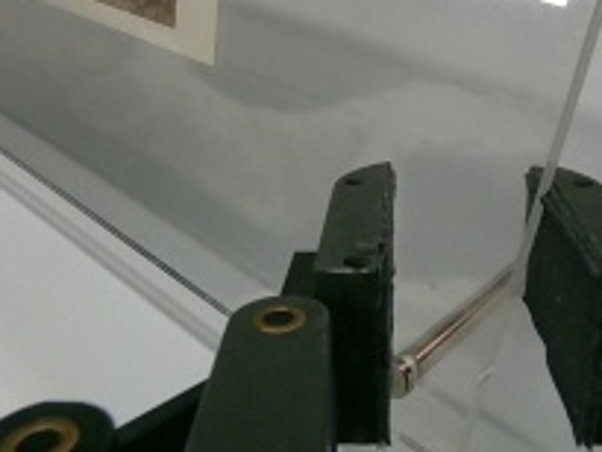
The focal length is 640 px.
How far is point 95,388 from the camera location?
184mm

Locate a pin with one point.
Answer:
(453,333)

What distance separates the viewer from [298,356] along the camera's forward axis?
69 mm

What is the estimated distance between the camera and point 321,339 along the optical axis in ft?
0.234

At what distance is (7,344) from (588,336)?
0.173 meters

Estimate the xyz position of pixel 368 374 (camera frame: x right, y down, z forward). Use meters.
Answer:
(0.009, 0.019, 0.082)

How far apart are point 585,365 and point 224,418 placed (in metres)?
0.044

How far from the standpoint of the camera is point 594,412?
76mm

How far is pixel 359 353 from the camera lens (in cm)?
8.1

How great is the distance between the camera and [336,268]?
79 mm

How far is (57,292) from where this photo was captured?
8.17 inches

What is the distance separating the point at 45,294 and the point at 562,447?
0.153m

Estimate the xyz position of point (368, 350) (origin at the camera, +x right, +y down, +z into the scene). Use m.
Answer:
(0.009, 0.015, 0.081)

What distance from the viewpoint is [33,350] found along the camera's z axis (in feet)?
0.645
